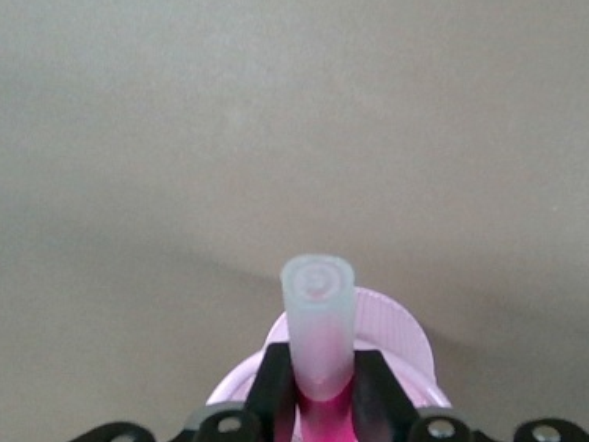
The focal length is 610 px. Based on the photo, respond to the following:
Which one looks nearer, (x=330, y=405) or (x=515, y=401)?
(x=330, y=405)

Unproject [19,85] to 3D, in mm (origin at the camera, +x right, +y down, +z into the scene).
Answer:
(-131, -66, 305)

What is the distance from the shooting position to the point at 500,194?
0.27 metres

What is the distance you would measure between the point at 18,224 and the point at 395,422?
0.807ft

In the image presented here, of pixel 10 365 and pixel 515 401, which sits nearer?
pixel 515 401

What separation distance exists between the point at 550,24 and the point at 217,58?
0.511 ft

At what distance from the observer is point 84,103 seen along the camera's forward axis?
30.0 centimetres

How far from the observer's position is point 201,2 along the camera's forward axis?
28.6 centimetres

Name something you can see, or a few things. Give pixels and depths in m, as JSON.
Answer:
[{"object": "pink cup", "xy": [401, 338], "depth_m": 0.258}]

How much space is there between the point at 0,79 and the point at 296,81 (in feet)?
0.47

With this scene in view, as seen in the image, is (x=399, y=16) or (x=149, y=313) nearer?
(x=399, y=16)

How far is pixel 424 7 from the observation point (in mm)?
270

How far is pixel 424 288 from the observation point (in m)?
0.28

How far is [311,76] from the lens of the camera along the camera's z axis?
28.2cm

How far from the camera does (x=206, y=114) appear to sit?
291mm

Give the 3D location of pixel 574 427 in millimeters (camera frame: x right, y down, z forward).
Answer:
(51, 38, 109)

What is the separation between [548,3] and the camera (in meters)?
0.26

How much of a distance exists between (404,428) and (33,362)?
0.813 feet
